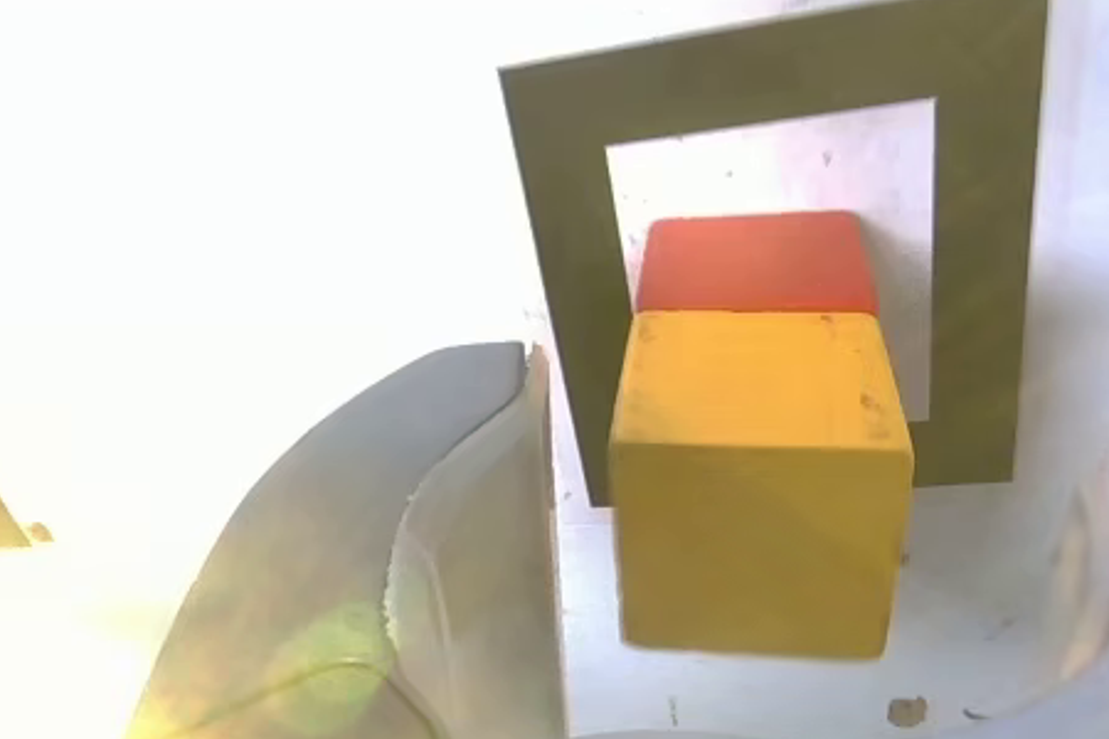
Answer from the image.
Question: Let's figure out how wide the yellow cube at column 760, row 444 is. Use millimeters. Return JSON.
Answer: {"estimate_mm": 41}

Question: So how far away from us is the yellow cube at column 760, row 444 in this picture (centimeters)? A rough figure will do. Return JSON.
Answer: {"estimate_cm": 13}

